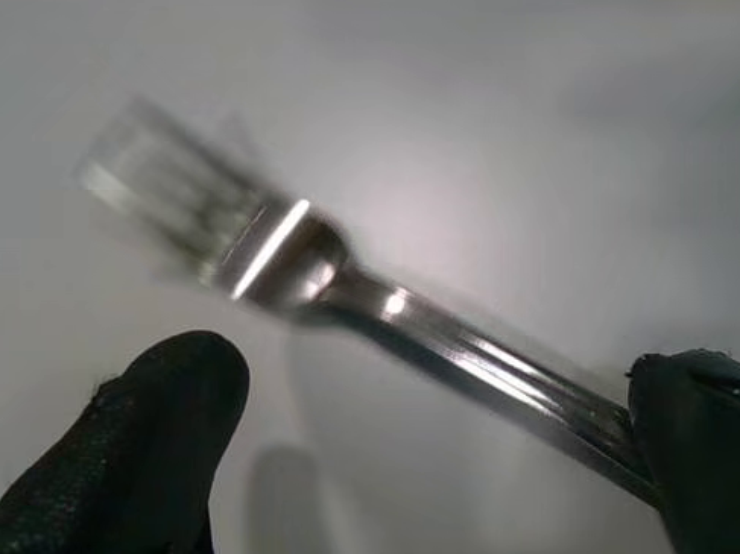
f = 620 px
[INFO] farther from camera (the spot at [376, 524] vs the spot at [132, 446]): The spot at [376, 524].
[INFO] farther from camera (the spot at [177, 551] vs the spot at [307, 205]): The spot at [307, 205].
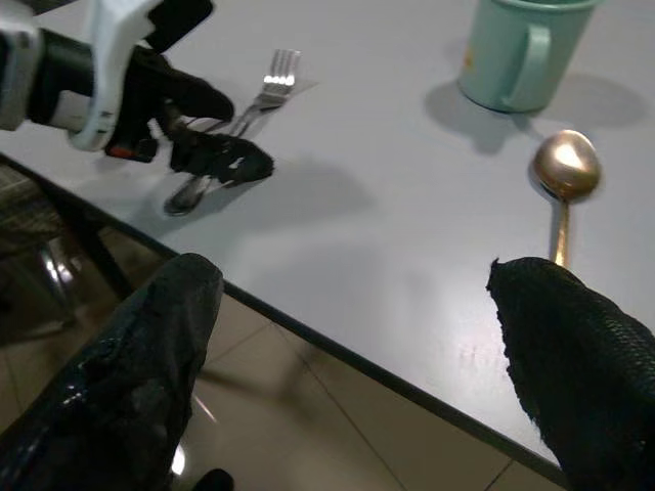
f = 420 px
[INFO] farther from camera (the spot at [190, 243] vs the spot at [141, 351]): The spot at [190, 243].
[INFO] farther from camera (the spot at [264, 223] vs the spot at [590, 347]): The spot at [264, 223].
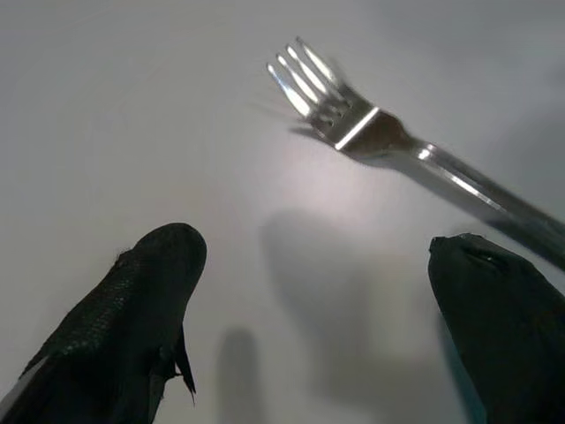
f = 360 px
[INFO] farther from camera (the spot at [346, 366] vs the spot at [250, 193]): The spot at [250, 193].
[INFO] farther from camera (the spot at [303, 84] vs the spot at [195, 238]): The spot at [303, 84].
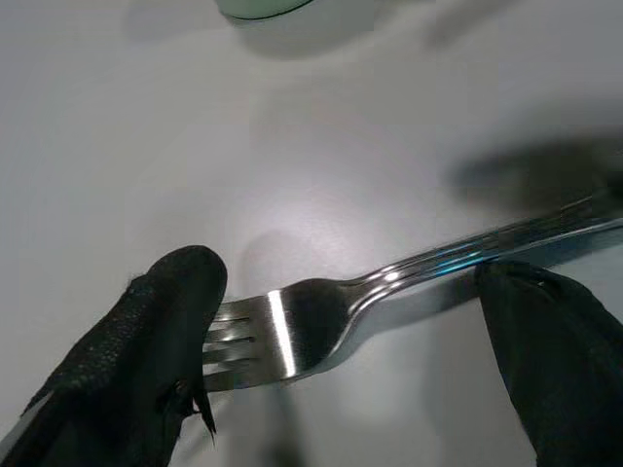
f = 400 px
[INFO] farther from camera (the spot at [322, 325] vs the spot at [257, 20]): The spot at [257, 20].
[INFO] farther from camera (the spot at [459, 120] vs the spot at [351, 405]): The spot at [459, 120].
